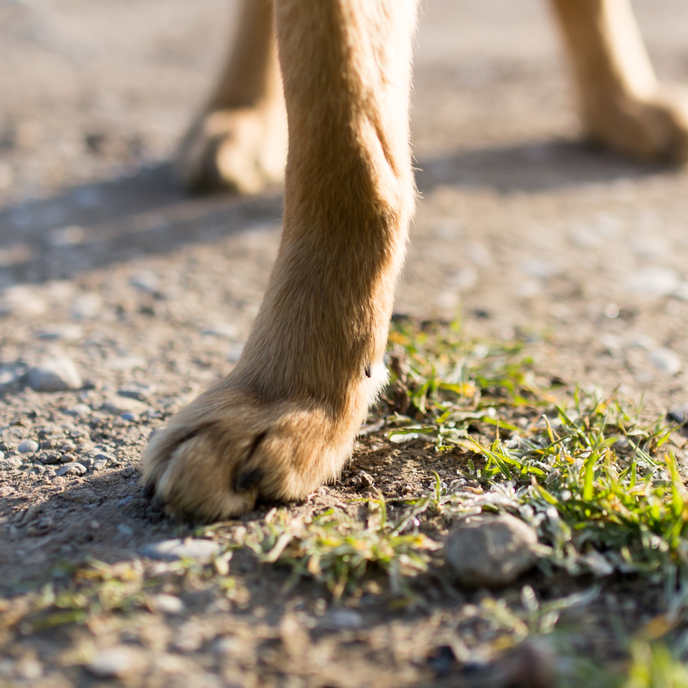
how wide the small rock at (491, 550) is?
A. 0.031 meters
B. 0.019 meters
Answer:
A
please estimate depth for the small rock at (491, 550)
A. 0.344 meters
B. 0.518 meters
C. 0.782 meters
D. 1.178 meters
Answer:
B
